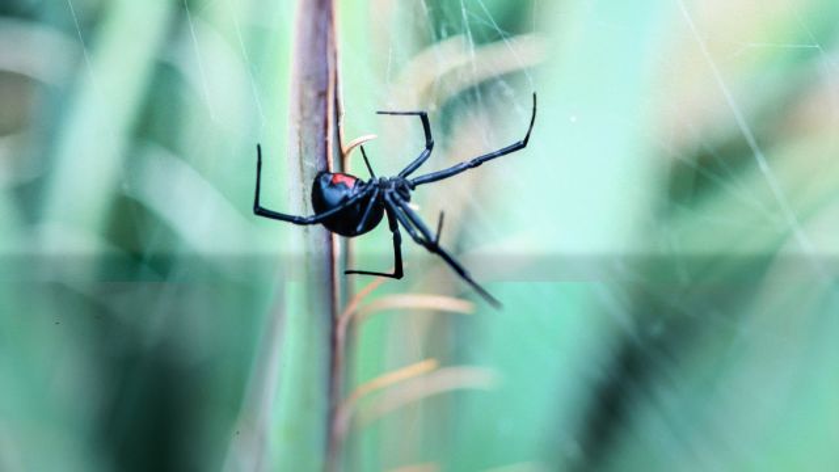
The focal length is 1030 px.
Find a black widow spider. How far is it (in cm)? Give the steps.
Position in the image: (384, 198)
Edges: (253, 211), (526, 143)
Size in pixels = sqrt((526 - 253)^2 + (211 - 143)^2) = 281 px
Actual size: about 3.2 cm
Distance = focal length * actual size / size in pixels = 1030 * 3.2 / 281 = 11.7 cm
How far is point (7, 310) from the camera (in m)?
0.116
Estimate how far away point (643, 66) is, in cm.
11.2
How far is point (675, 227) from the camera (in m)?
0.114
